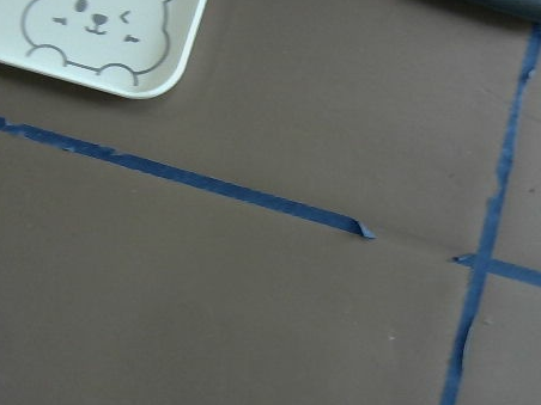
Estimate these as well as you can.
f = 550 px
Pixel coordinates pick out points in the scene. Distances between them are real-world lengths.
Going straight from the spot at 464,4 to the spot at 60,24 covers 29.6 cm.
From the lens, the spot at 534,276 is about 35.7 cm away.
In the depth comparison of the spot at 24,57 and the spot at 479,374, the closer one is the spot at 479,374.
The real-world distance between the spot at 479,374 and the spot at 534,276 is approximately 7.4 cm.
